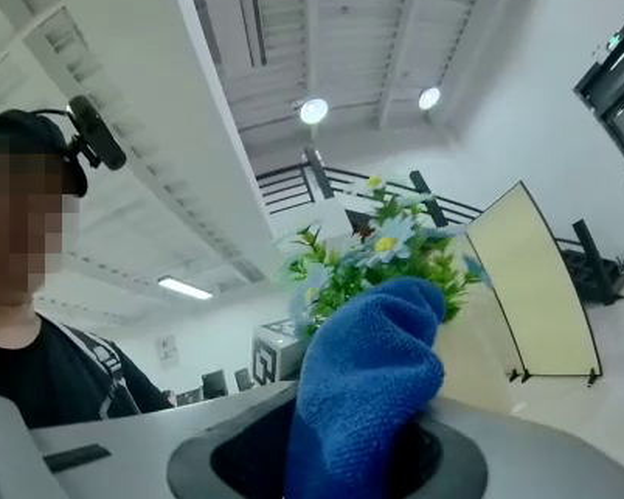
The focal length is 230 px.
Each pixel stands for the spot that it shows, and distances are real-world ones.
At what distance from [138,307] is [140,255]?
2.158m

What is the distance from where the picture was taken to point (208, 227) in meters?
2.794

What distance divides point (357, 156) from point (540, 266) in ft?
15.258

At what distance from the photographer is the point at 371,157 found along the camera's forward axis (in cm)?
537.1

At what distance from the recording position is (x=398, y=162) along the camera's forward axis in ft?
17.376

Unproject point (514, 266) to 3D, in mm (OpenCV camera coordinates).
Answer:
(1923, 129, 1774)

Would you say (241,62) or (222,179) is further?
(241,62)

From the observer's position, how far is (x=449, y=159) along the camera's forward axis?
209.38 inches

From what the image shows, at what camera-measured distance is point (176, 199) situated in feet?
7.058

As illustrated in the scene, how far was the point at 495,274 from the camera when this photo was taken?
2016 millimetres

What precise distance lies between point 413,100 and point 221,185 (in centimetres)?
615.5

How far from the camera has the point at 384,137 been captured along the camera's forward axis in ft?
18.480

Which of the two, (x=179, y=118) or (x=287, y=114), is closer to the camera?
(x=179, y=118)

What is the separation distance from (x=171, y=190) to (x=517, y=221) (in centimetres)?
316.9

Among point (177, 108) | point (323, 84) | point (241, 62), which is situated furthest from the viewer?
point (323, 84)

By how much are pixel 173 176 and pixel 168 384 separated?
12.748 feet

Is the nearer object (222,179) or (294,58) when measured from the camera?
(222,179)

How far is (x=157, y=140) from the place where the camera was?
1.165m

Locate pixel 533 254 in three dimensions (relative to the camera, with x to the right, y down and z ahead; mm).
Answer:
(1920, 2, 1551)

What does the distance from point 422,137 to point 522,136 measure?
100.35 inches

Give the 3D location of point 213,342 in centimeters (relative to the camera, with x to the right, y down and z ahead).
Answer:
(-186.1, 170.1, 403.0)

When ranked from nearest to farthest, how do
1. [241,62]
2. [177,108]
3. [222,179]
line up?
[177,108]
[222,179]
[241,62]

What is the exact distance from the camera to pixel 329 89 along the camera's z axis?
4.781 metres
